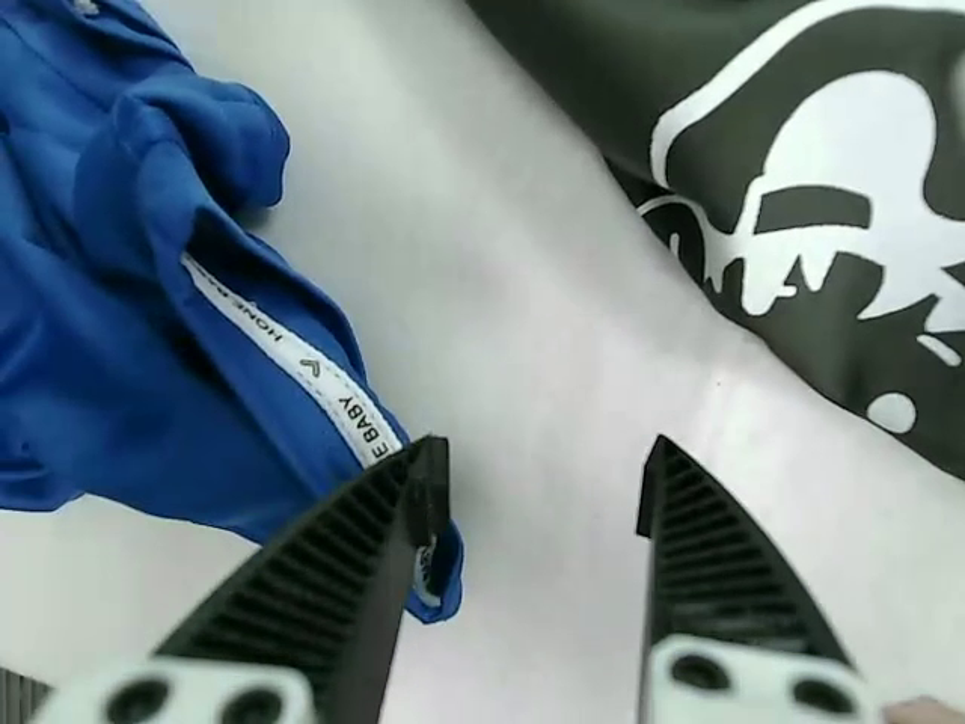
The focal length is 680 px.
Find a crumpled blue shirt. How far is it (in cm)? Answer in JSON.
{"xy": [134, 317], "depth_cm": 16.7}
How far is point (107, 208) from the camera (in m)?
0.14
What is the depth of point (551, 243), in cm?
17.6
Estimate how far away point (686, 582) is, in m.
0.09
